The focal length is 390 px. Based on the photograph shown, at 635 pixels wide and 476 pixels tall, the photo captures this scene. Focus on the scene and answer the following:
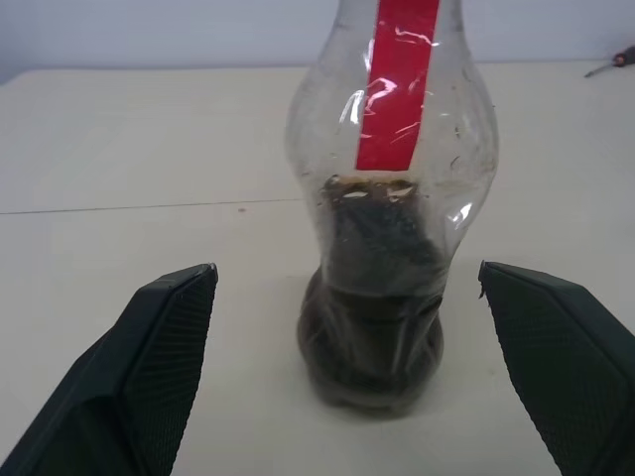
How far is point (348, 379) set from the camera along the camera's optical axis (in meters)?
0.140

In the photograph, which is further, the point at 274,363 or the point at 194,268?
the point at 274,363

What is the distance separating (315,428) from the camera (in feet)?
0.476

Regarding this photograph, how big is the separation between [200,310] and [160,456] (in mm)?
30

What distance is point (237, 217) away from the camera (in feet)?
0.838

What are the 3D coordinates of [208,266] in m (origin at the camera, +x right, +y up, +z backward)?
(-0.027, -0.006, -0.099)

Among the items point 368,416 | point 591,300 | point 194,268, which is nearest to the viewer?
point 591,300

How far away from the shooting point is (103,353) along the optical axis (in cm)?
6.2

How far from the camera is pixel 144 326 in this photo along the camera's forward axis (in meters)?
0.066

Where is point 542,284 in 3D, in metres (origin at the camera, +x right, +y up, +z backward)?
(0.045, -0.009, -0.077)

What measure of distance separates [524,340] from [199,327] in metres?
0.070

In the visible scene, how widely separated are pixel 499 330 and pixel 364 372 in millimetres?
55

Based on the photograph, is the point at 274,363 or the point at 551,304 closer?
the point at 551,304

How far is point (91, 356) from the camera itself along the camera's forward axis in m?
0.062

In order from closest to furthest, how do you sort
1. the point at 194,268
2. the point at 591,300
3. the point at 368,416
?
1. the point at 591,300
2. the point at 194,268
3. the point at 368,416

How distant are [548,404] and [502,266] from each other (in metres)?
0.034

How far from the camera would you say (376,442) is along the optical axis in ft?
0.462

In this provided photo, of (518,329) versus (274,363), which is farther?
(274,363)

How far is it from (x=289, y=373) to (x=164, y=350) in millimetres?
100

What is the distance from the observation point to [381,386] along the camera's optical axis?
13.7cm

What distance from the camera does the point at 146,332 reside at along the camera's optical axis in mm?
65

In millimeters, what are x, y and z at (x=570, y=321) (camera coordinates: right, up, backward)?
(45, -14, -68)
